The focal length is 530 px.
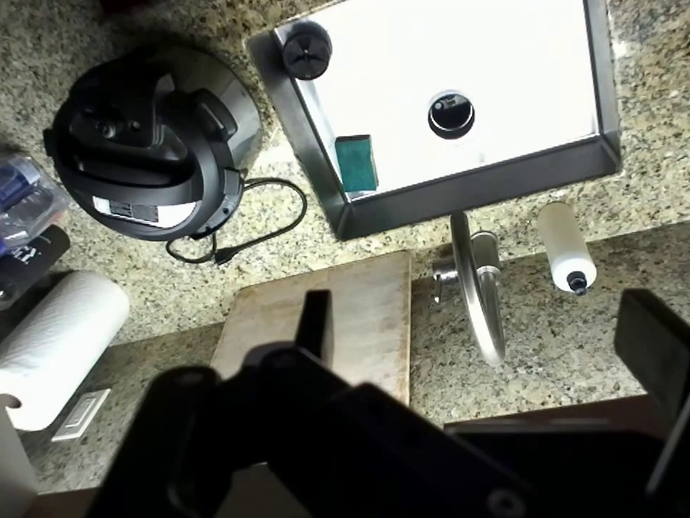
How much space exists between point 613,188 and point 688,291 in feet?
0.684

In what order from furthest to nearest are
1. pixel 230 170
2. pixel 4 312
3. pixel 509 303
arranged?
pixel 4 312, pixel 509 303, pixel 230 170

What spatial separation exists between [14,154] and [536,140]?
0.978 metres

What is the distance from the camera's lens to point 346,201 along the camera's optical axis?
1.113 metres

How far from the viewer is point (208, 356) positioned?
1097 millimetres

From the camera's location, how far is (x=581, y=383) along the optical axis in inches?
27.99

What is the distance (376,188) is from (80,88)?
581mm

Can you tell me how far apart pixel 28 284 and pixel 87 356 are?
17.2cm

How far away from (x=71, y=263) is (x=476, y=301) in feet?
2.980

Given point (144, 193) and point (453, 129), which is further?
point (453, 129)

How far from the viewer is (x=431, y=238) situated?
0.989m

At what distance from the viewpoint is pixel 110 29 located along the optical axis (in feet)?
2.785

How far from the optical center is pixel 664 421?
0.305 m

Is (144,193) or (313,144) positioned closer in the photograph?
(144,193)

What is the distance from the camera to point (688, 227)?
863 mm

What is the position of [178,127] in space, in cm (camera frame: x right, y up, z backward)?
(-20.4, 16.2, -66.7)

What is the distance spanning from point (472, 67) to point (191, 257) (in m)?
0.658

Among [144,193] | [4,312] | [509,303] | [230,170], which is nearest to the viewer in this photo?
[144,193]

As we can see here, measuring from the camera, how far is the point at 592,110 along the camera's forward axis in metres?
0.944

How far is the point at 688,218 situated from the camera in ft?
2.867

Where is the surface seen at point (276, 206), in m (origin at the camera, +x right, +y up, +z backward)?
(-0.127, 0.097, -0.994)

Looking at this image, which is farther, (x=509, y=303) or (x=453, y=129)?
(x=453, y=129)

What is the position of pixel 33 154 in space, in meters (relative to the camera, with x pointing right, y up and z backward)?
(-0.568, 0.192, -1.007)
